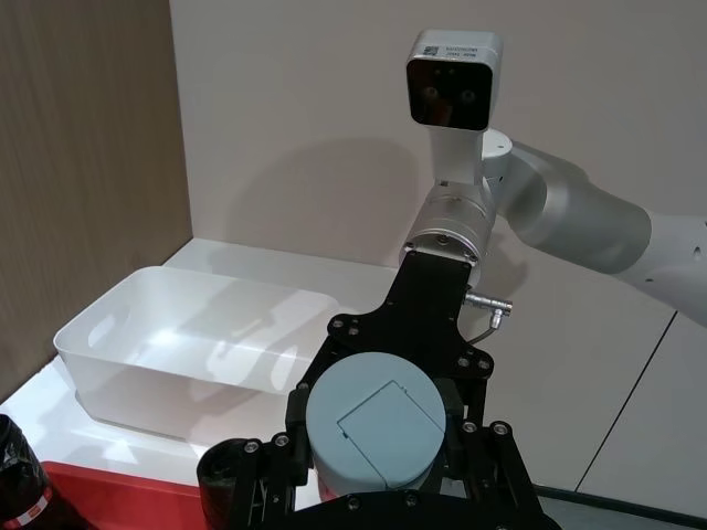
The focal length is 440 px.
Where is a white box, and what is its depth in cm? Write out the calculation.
Position in the image: (190, 356)
Edges: (177, 436), (205, 274)
Apparent span = sqrt((205 - 177)**2 + (436 - 274)**2) = 164 px
Real span ~ 22.6 cm
Depth = focal length * real span / apparent span = 440 * 22.6 / 164 = 60.6 cm
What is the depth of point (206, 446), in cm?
51.2
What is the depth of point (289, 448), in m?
0.153
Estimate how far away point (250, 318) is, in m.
0.647
